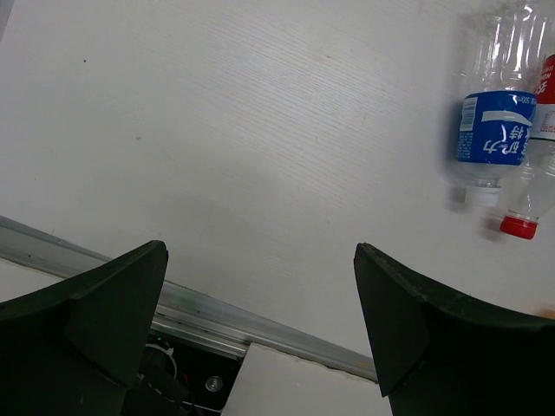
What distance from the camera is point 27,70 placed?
0.34 m

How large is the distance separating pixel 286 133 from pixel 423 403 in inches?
12.28

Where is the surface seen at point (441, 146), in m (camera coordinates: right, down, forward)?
(0.192, -0.072, 0.380)

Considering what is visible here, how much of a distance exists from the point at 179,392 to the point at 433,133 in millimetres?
416

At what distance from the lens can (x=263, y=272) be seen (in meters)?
0.39

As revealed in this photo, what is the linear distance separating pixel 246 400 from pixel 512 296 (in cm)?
34.9

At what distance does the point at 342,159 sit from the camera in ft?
1.23

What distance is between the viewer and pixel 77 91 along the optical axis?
1.125 feet

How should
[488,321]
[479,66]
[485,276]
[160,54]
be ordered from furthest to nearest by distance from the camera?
[485,276]
[479,66]
[160,54]
[488,321]

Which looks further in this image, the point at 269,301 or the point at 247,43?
the point at 269,301

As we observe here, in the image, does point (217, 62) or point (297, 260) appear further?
point (297, 260)

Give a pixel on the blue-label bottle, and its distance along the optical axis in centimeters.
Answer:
(493,131), 32.3 centimeters

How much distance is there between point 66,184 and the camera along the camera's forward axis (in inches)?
14.02

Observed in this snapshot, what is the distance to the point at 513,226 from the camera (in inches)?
14.15

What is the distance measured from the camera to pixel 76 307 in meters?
0.08

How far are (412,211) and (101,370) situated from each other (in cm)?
36.4

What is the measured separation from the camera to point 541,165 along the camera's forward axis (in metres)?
0.34

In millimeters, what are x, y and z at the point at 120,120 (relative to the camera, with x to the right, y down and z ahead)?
(-155, -95, 350)

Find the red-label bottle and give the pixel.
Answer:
(546, 86)
